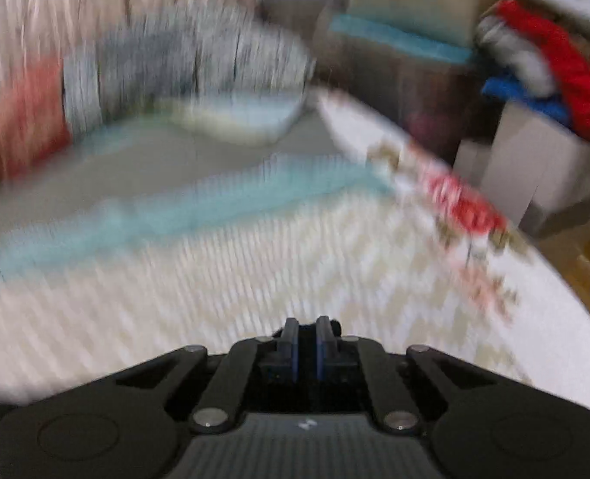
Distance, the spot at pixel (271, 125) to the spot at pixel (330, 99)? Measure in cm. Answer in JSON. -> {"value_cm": 11.9}
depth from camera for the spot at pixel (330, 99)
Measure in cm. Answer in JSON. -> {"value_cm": 46.5}
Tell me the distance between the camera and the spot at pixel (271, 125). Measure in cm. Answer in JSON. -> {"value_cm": 41.3}
